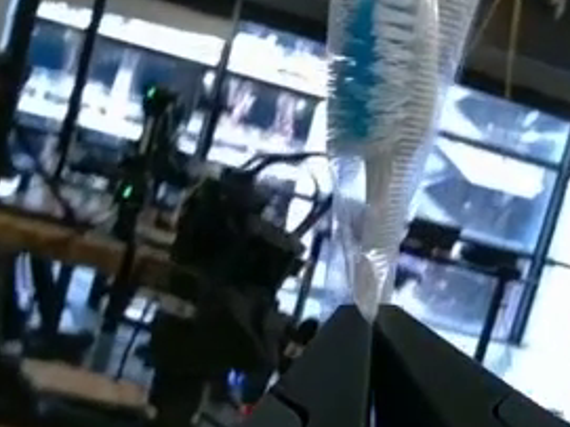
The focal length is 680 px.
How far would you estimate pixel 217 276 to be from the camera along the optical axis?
54.9cm

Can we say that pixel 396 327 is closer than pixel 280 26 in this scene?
Yes

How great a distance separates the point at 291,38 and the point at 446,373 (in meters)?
4.450

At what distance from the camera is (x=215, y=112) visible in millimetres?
4354

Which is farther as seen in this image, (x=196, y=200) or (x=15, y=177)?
(x=15, y=177)

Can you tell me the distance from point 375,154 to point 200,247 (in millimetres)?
476

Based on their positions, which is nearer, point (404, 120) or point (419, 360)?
point (419, 360)

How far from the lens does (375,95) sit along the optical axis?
10.6cm

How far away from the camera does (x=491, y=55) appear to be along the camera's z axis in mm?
4688

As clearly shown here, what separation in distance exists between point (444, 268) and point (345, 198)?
4662 millimetres

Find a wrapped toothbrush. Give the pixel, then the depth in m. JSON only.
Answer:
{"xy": [379, 102], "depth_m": 0.106}

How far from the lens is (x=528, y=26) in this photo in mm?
4692

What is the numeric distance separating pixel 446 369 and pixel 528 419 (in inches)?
0.56

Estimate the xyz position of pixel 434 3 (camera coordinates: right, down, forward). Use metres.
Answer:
(0.024, -0.033, 0.106)

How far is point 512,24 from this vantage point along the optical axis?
15.392 ft

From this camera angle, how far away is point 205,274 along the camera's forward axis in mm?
554

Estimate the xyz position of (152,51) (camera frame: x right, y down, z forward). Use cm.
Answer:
(-77.4, -95.3, 407.8)

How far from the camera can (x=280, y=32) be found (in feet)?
14.387
